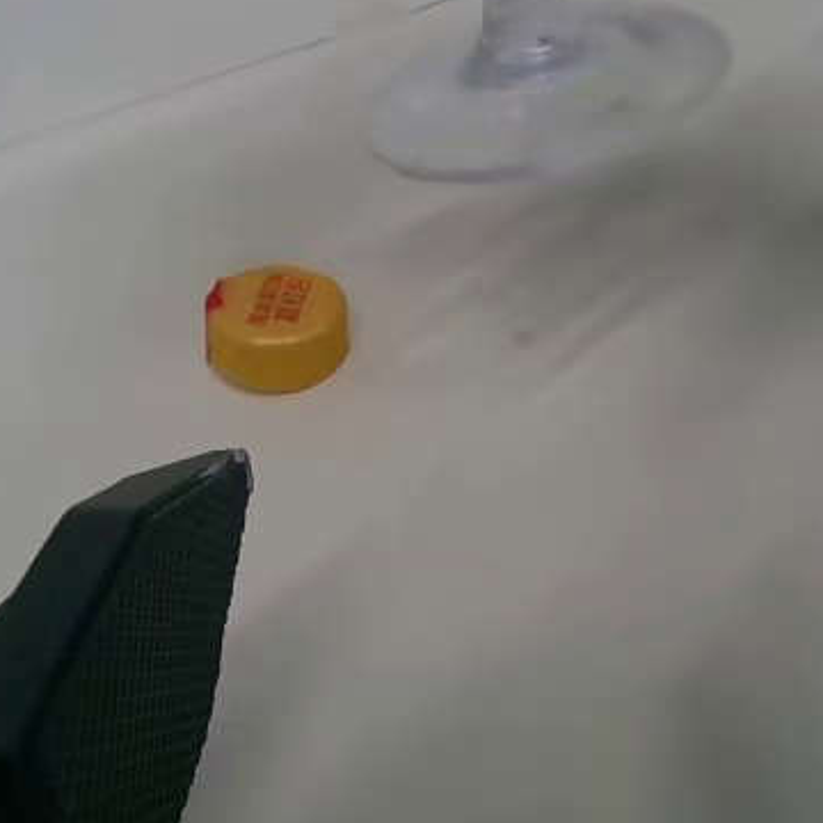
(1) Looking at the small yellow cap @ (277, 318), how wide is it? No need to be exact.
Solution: approx. 3 centimetres
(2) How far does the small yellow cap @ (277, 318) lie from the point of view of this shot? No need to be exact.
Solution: approx. 19 centimetres
